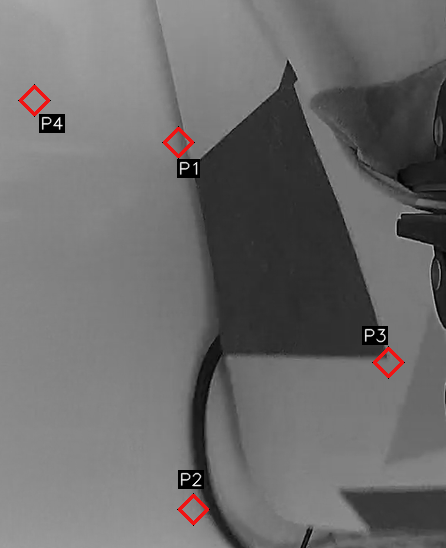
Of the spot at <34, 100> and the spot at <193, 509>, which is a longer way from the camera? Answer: the spot at <193, 509>
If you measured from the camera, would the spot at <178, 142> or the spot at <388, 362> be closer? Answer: the spot at <388, 362>
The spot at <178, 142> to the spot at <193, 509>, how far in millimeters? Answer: 174 mm
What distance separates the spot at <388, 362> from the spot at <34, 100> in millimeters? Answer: 169 mm
